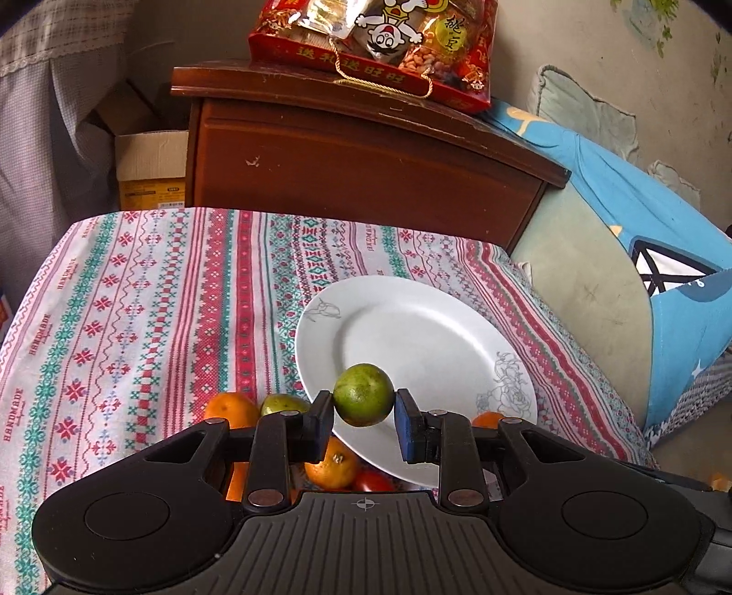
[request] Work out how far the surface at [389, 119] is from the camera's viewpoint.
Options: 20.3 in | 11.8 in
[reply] 11.8 in
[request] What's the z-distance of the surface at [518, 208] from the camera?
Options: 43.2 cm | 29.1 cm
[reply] 43.2 cm
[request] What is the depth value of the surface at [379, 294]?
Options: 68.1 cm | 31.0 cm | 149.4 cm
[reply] 31.0 cm
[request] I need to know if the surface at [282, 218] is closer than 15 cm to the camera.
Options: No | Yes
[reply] No
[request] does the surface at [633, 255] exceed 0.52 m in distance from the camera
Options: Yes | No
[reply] No
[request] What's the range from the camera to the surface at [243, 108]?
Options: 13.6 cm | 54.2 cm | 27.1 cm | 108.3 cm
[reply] 27.1 cm
